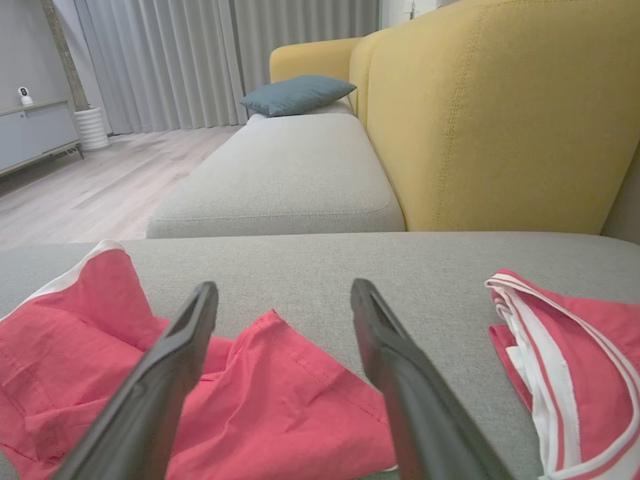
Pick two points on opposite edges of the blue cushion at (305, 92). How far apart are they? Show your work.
Actual size ≈ 51.2 cm
Opposite edges: (249, 108), (346, 82)
Size in the image = sqrt((346 - 249)^2 + (108 - 82)^2) = 100 px
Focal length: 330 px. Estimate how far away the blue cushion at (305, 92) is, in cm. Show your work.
Distance = focal length * actual size / size in the image = 330 * 51.2 / 100 = 169.0 cm
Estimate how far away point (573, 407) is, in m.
0.199
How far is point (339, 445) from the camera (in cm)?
19.8
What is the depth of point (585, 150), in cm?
46.9
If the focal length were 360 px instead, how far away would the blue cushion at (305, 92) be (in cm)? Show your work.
Distance = focal length * actual size / size in the image = 360 * 51.2 / 100 = 184.3 cm
